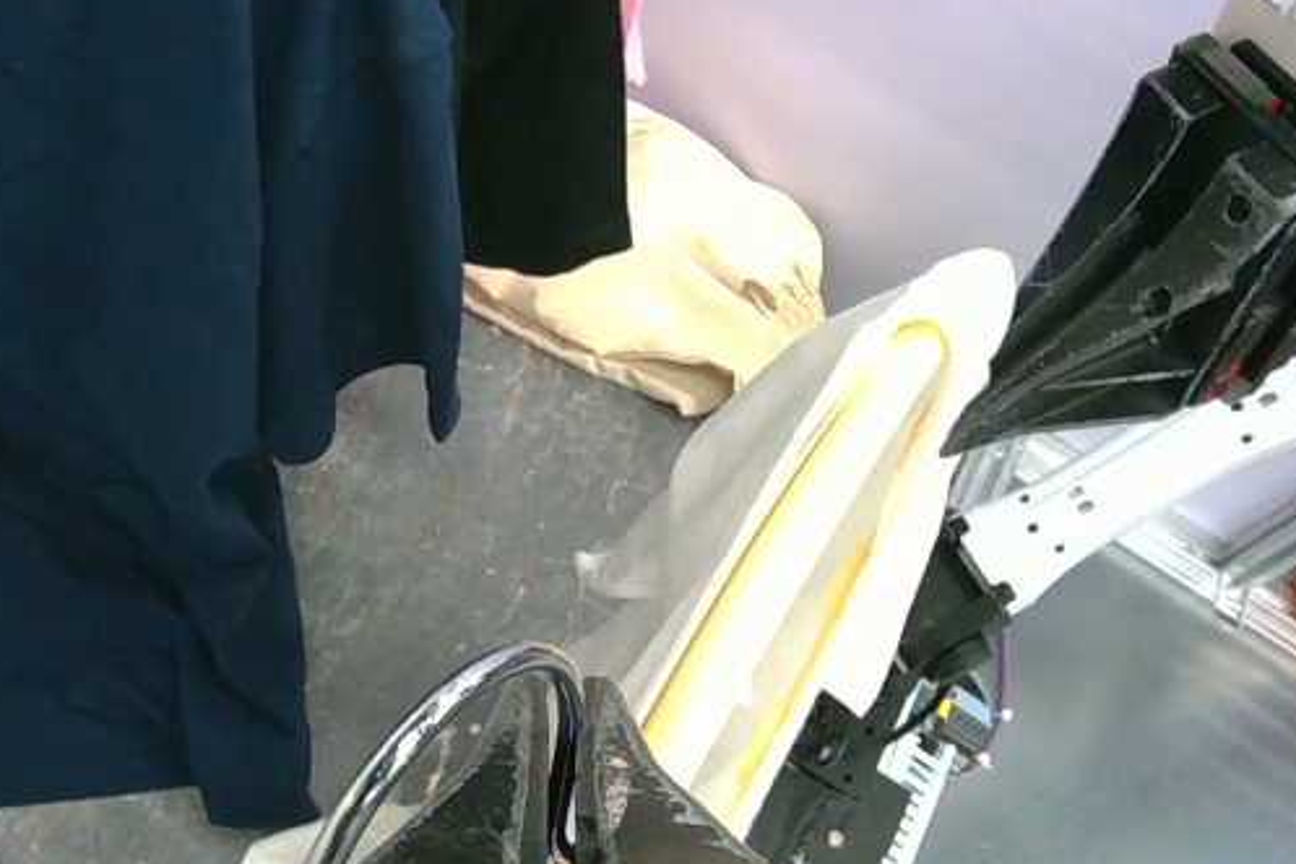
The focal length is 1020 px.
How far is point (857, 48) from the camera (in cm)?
74.9
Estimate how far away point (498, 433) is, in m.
0.740
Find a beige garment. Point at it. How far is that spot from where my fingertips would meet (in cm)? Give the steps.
Where the fingertips would meet: pixel (564, 686), depth ≈ 14.9 cm
Beige garment: pixel (677, 321), depth ≈ 78.2 cm
Forward = object depth - fingertip depth = 78.2 - 14.9 = 63.3 cm
Right of the fingertips ≈ 7.7 cm
Down from the fingertips ≈ -19.9 cm
Distance = √(forward² + right² + down²) = √(63.3² + 7.7² + (-19.9)²) = 66.8 cm
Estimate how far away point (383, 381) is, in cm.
73.6
